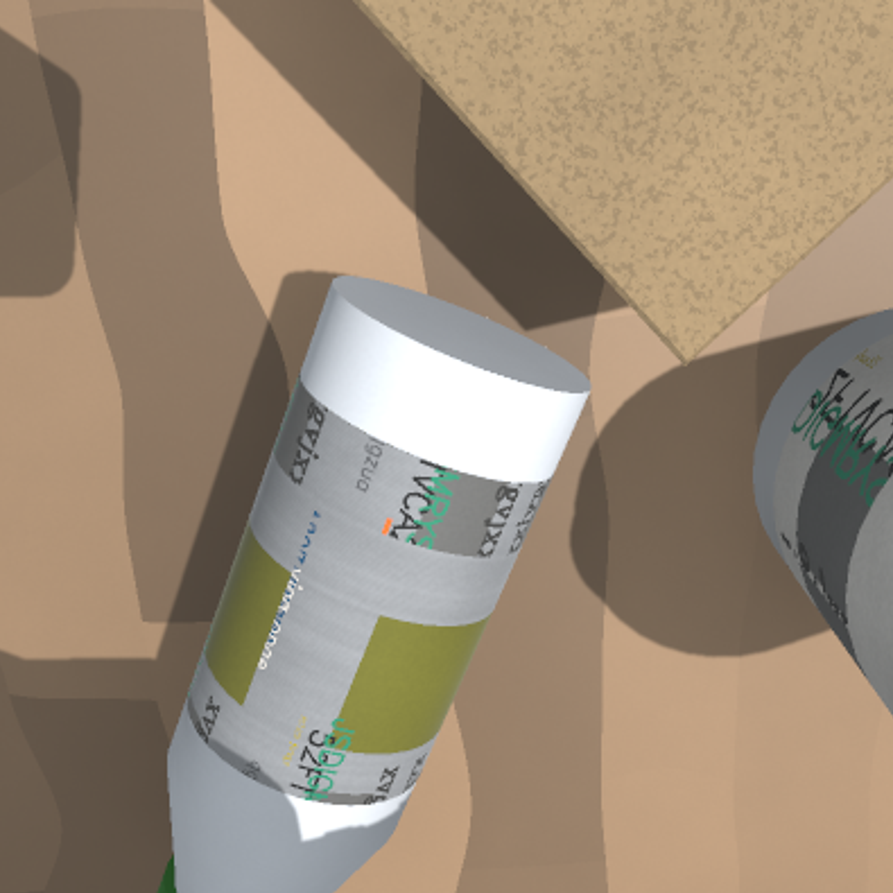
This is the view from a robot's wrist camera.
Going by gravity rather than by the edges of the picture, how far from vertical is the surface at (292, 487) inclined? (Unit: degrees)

About 40°

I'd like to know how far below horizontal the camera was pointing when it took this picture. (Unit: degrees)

About 73°

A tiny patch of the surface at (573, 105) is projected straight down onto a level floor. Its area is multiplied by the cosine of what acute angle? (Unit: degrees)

About 0°

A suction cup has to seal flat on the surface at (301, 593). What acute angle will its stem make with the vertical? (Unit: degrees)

About 27°

